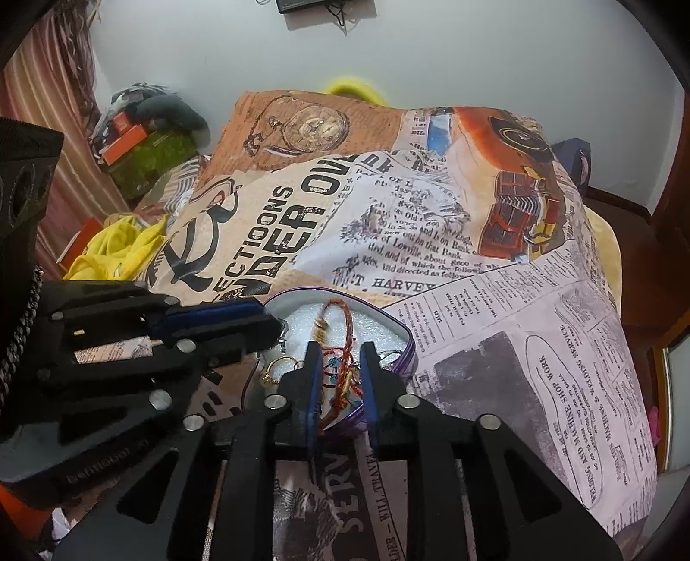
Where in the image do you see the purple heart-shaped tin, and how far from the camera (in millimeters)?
[408,345], 130 millimeters

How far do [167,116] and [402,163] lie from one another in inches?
58.63

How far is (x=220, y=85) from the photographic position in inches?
41.32

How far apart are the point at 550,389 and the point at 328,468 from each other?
141 mm

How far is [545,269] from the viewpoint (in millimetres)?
182

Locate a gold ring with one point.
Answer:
(272,373)

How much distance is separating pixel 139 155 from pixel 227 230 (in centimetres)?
136.1

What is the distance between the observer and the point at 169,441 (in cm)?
5.2

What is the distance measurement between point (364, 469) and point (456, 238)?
0.647 ft

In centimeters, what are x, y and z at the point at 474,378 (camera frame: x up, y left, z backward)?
(-5.5, -8.2, -13.6)

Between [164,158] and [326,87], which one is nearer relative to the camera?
[326,87]

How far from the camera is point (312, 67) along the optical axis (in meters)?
0.94

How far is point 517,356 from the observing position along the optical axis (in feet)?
0.44

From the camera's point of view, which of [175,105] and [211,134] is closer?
[175,105]

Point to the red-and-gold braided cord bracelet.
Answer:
(341, 319)

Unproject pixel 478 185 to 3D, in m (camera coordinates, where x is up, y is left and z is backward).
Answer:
(0.136, -0.192, -0.307)

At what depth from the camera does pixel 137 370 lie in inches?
2.58

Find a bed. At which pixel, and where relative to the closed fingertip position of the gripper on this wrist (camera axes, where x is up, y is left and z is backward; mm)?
(518, 337), offset (3, -118, -13)

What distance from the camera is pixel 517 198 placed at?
0.844ft

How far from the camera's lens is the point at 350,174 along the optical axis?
269 mm

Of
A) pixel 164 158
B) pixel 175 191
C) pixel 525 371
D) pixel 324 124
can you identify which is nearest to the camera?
pixel 525 371
